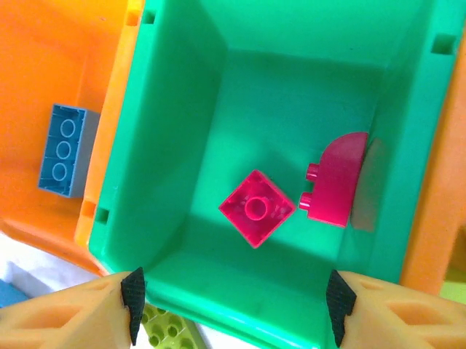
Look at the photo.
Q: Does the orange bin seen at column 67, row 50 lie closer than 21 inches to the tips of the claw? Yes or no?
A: yes
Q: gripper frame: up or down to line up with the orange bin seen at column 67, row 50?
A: up
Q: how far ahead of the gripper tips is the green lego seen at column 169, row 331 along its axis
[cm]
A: 5.8
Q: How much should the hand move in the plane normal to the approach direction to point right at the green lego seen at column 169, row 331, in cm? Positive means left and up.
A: (4.3, -10.3)
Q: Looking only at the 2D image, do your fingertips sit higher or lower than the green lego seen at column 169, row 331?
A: higher
